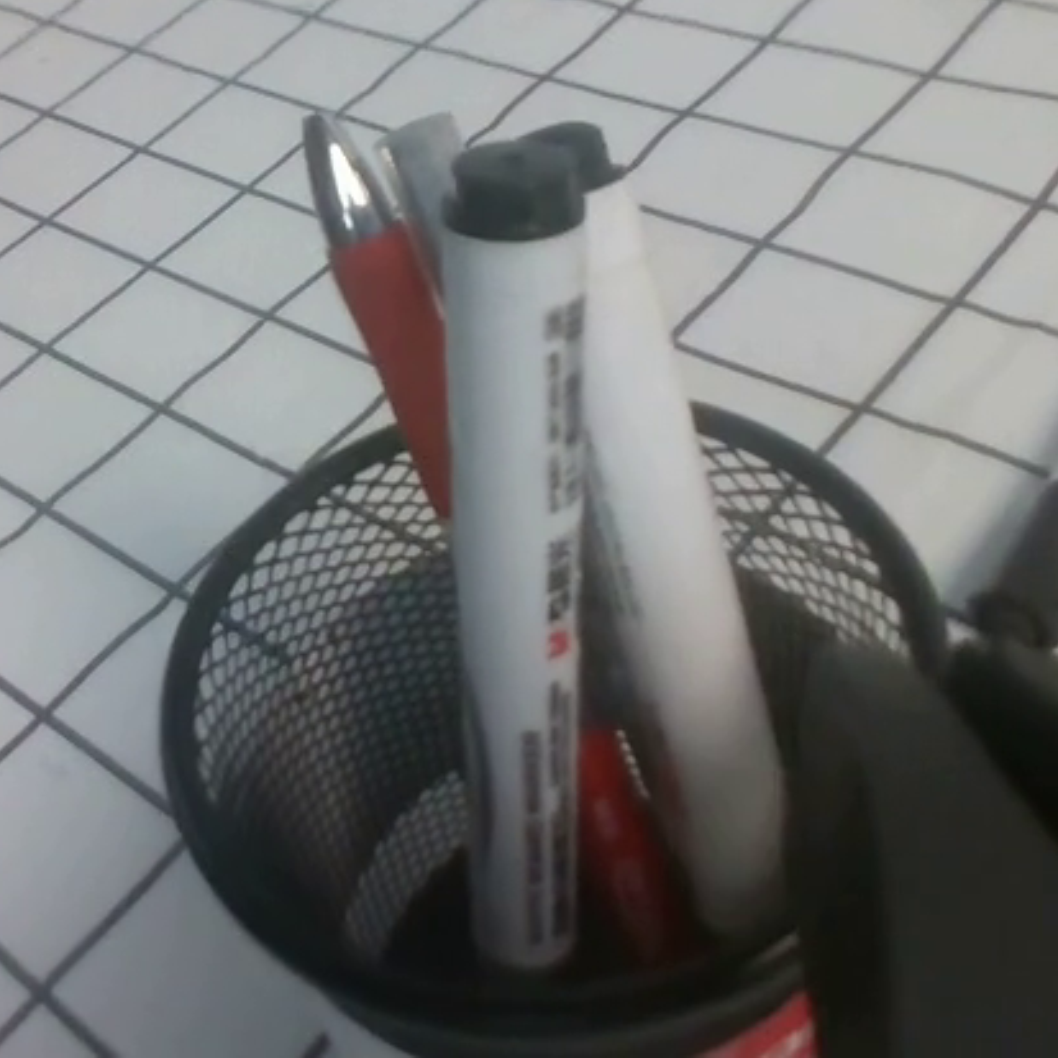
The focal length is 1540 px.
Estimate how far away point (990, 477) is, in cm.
30.9
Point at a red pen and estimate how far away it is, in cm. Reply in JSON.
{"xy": [388, 295], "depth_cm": 19.5}
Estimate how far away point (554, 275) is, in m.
0.16
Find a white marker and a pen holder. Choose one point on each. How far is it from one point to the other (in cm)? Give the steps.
White marker: at (513, 236), depth ≈ 15.9 cm
Pen holder: at (313, 744), depth ≈ 21.9 cm
Gap in the image plane ≈ 6.7 cm
Depth gap = 21.9 - 15.9 = 6.0 cm
Straight-line distance = √(gap in the image plane² + depth gap²) = √(6.7² + 6.0²) = 9.0 cm
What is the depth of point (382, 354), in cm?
19.9
